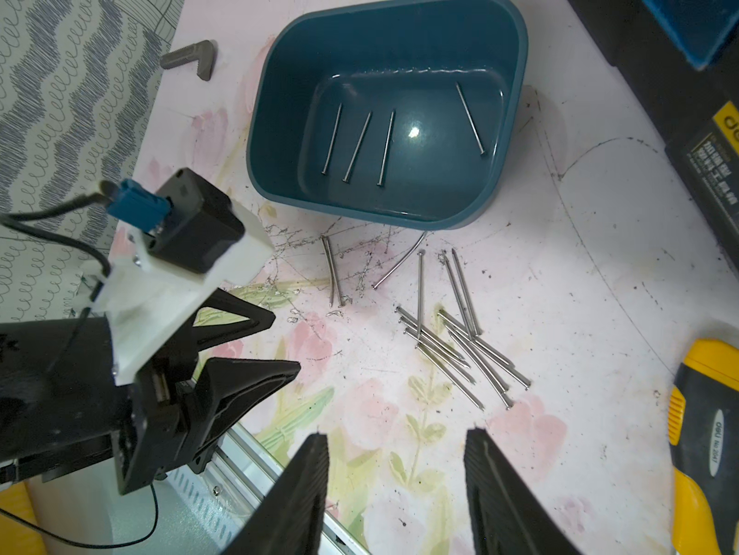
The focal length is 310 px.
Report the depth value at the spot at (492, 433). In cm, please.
Roughly 25.4 cm from the viewpoint.

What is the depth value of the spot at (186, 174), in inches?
5.7 in, roughly.

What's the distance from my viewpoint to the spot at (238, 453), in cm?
Somewhere near 38.8 cm.

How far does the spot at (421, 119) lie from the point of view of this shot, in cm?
It's 29.5 cm away.

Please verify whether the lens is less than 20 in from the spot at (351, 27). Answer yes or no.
yes

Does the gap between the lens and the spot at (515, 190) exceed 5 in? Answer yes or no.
yes

